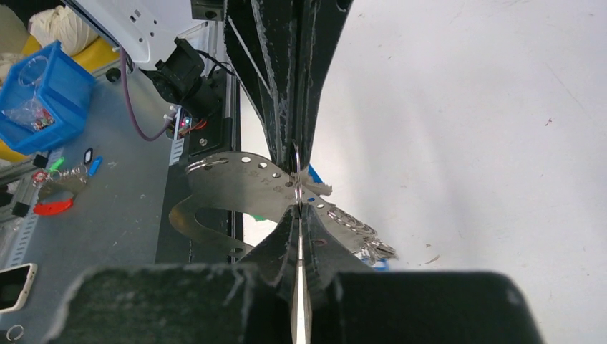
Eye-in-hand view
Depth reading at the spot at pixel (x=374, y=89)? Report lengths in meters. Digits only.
0.475
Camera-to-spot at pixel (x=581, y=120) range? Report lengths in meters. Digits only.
0.348
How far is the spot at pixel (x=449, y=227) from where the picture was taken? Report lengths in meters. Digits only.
0.346
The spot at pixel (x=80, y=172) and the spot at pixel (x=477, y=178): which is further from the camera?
spot at pixel (x=80, y=172)
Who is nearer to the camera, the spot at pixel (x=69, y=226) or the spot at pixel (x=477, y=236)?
spot at pixel (x=477, y=236)
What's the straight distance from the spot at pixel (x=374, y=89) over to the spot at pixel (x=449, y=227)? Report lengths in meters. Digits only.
0.236
